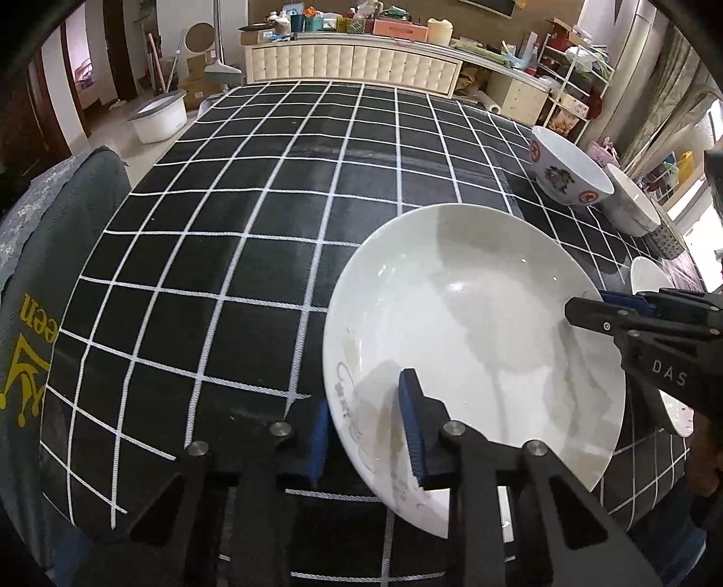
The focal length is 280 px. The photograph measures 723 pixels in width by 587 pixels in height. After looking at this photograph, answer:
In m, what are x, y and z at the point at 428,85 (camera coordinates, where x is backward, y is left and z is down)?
(-1.126, -0.338, -1.180)

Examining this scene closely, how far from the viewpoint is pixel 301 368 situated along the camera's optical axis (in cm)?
12.9

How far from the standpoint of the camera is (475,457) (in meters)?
0.06

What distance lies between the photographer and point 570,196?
20.3cm

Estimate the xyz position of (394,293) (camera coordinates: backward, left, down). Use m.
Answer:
(-0.142, -0.015, -0.005)

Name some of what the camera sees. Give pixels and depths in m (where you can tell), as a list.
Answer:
- black checked tablecloth (226, 226): 0.166 m
- large plain white plate (475, 325): 0.146 m
- cluttered sideboard (353, 63)

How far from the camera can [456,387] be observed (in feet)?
0.42

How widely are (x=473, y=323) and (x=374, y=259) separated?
6.6 cm

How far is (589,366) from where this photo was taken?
131 millimetres

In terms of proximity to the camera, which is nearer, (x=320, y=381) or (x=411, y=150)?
(x=320, y=381)

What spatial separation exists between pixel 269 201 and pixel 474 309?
0.15 m

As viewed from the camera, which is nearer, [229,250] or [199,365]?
[199,365]

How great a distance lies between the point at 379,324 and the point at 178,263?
0.439 ft

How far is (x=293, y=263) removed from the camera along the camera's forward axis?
0.516ft

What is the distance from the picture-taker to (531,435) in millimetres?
119

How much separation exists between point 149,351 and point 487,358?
0.622ft

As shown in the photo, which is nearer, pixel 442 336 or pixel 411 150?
pixel 442 336

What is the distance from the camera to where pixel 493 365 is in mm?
138
